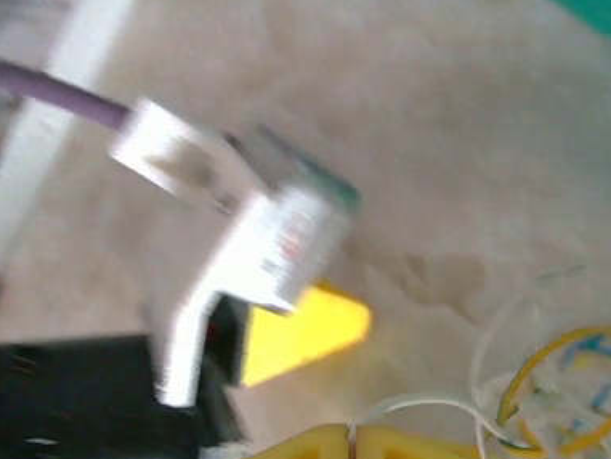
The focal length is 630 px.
Relative to the camera, the surface at [284, 106] sits at a depth of 37.3 cm.
Measured from the camera, the farther of the surface at [473, 398] and the surface at [337, 180] is the surface at [473, 398].
Between the surface at [417, 456] and the surface at [554, 48], the one lying at greater depth is the surface at [554, 48].
Along the camera's viewing axis, the surface at [48, 21] is 52.0 cm out.
Relative to the camera, the surface at [10, 228] sits at a depth of 50.6 cm.
